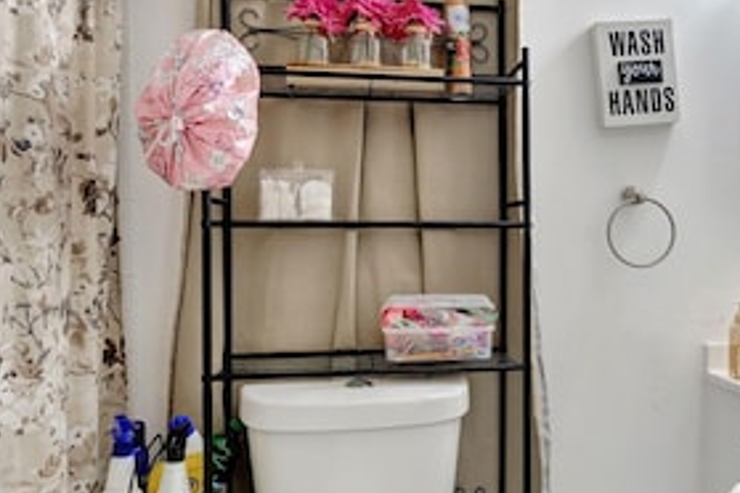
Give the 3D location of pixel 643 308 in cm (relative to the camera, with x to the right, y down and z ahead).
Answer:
(67, 15, 174)

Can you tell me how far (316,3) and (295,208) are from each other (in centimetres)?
41

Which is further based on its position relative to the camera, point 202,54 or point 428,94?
point 428,94

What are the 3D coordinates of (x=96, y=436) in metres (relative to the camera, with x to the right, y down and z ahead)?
(-0.49, 0.35, 1.54)

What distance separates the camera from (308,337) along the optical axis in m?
1.70

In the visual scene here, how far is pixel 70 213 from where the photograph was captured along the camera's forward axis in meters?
1.47

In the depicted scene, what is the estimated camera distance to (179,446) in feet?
5.05

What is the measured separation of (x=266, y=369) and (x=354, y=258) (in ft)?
0.95

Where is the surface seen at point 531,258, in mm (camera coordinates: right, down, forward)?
(372, 25, 1655)

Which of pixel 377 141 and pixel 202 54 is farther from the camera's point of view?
pixel 377 141

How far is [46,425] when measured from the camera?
1290mm

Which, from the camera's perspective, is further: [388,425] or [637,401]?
[637,401]

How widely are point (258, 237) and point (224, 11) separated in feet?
1.58

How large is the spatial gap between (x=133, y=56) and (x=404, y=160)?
629 mm

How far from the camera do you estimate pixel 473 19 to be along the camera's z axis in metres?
1.66

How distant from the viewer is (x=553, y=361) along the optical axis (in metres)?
1.74

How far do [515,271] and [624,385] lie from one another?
40 cm

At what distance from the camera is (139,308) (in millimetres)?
1745

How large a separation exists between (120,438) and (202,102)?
64 centimetres

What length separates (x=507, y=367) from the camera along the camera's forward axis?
147 cm

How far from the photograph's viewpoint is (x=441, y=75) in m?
1.48
